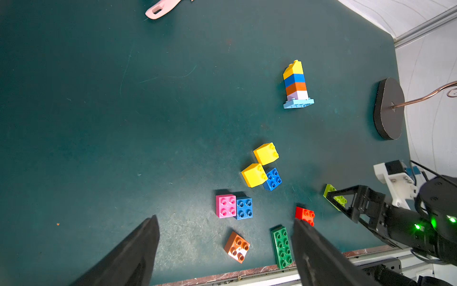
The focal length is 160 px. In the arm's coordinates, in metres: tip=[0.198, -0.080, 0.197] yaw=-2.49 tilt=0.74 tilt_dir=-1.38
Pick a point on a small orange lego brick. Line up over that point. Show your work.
Small orange lego brick: pixel (237, 246)
Spot straight below the gripper: (183, 191)
Error right in the image ≈ 0.089 m
Error up in the image ≈ -0.086 m
Image right, in the arm's axes = (cos(yaw), sin(yaw)) = (cos(-2.49), sin(-2.49)) = (-0.795, -0.606)
Image up, in the arm's axes = (-sin(yaw), cos(yaw)) = (0.606, -0.795)
Move = error right * image right + error up * image up = 0.089 * (-0.795, -0.606) + (-0.086) * (0.606, -0.795) = (-0.123, 0.014) m
Goal = tip + move = (0.198, -0.080) + (-0.123, 0.014) = (0.075, -0.066) m
Distance to move = sqrt((-0.123)^2 + 0.014^2) = 0.124 m
Lined up to begin with (within 0.02 m)? 0.124 >= 0.02, so no
